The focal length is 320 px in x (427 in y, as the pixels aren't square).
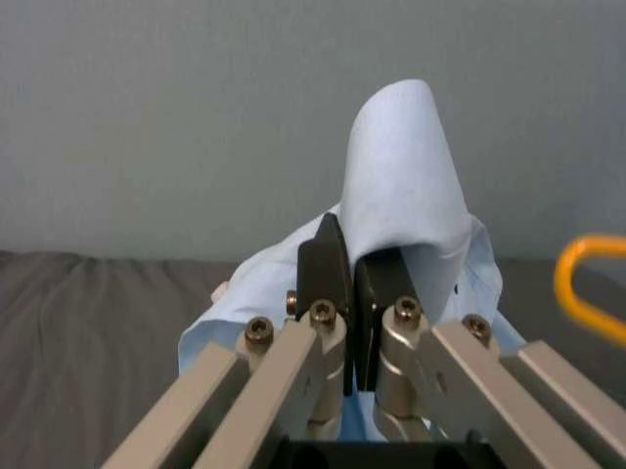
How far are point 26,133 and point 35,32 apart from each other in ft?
0.391

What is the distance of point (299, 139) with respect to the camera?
19.42 inches

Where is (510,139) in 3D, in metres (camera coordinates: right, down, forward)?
(0.324, -0.118, 0.514)

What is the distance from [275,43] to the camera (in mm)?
428

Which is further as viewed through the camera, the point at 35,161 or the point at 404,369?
the point at 35,161

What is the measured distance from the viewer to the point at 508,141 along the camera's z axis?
1.694 ft

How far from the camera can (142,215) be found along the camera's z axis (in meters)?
0.539

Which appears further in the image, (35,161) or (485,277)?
(35,161)

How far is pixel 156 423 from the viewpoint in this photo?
0.061 metres

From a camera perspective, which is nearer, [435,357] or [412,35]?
[435,357]

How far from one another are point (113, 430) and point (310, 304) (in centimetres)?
36.5

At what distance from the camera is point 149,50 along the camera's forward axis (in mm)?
423

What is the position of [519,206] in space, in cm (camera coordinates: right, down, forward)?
(38.1, -4.0, 57.7)

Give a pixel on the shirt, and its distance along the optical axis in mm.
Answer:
(406, 185), 113 mm

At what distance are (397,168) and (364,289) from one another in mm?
36

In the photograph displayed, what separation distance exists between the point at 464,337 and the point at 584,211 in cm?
70.1

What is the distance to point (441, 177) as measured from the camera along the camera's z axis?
11.8 cm

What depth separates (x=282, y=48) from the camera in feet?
1.414
